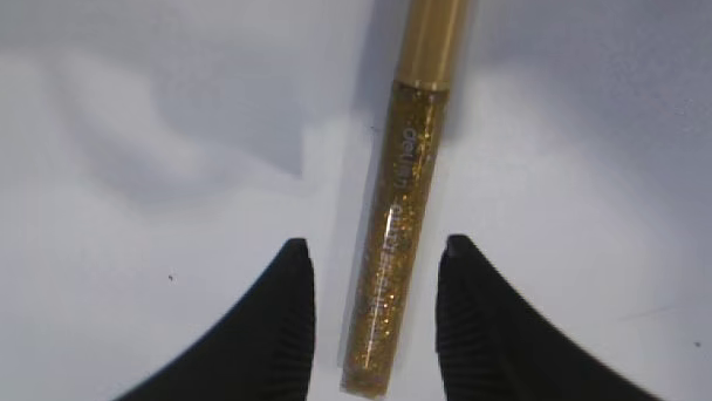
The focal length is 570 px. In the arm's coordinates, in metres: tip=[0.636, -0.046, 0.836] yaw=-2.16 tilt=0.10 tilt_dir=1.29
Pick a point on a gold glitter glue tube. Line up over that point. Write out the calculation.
Gold glitter glue tube: at (419, 93)
Spot straight below the gripper: (380, 181)
Offset right in the picture ~ 0.009 m
Offset up in the picture ~ 0.025 m
Picture right, in the arm's axes = (cos(yaw), sin(yaw)) = (cos(-2.16), sin(-2.16)) = (-0.556, -0.831)
Picture up, in the arm's axes = (-sin(yaw), cos(yaw)) = (0.831, -0.556)
Move = offset right * picture right + offset up * picture up = 0.009 * (-0.556, -0.831) + 0.025 * (0.831, -0.556) = (0.016, -0.021) m
New position = tip + move = (0.636, -0.046) + (0.016, -0.021) = (0.652, -0.067) m
Length of the move = sqrt(0.016**2 + (-0.021)**2) = 0.026 m
Lined up to begin with (within 0.02 m)? 0.026 >= 0.02, so no
